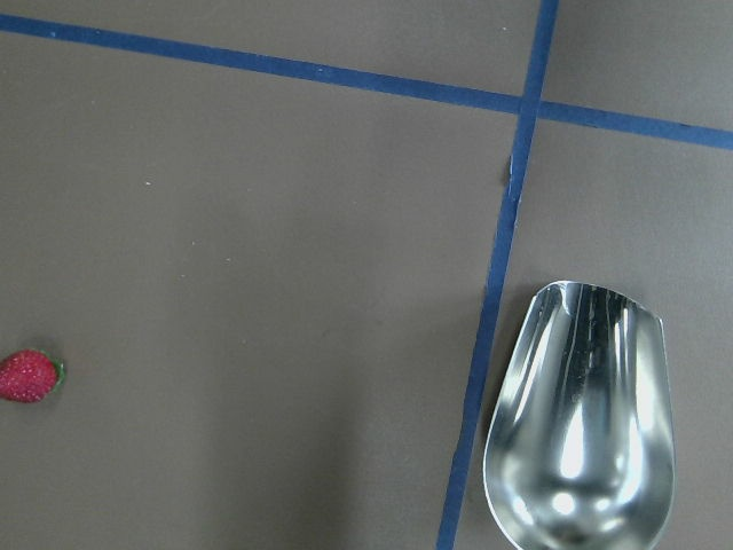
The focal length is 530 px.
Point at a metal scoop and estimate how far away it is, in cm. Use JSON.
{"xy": [578, 458], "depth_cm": 28.9}
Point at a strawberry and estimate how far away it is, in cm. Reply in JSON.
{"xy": [29, 375], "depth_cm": 30.3}
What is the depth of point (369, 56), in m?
0.308
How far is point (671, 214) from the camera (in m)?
0.300
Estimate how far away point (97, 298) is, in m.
0.322
